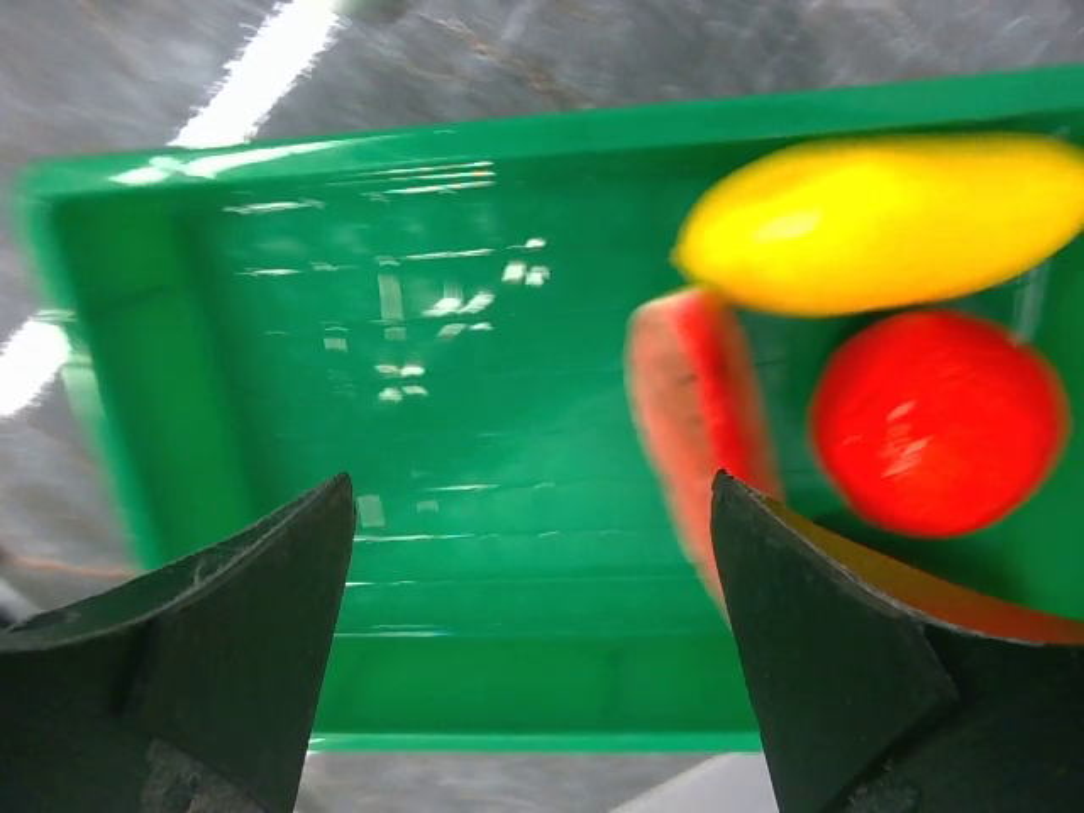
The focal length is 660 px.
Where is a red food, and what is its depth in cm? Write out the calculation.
Position in the image: (939, 415)
Edge pixels: (841, 489), (1034, 351)
Size in the image = √((1034 − 841)² + (489 − 351)²) = 237 px
Physical size ≈ 7.5 cm
Distance from the camera = focal length × physical size ÷ size in the image = 660 × 7.5 ÷ 237 = 20.9 cm
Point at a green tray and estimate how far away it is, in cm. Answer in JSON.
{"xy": [397, 309], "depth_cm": 27.2}
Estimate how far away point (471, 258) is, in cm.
26.2
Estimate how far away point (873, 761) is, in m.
0.079
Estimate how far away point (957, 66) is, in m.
0.230
